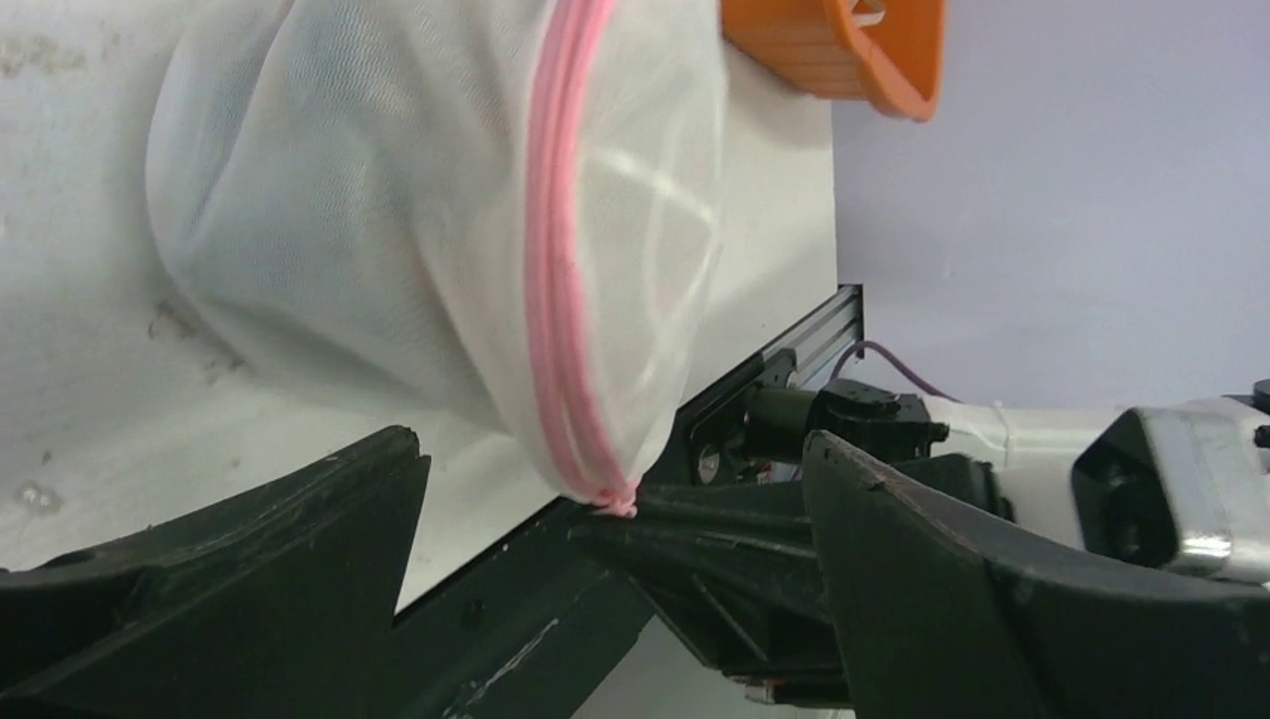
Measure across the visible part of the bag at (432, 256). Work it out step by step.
Actual size ≈ 16.6 cm
Endpoints: (160, 256), (716, 256)
Size in pixels = 716 − 160 = 556 px
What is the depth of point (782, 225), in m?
0.585
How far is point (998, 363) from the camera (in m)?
0.704
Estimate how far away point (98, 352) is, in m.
0.191
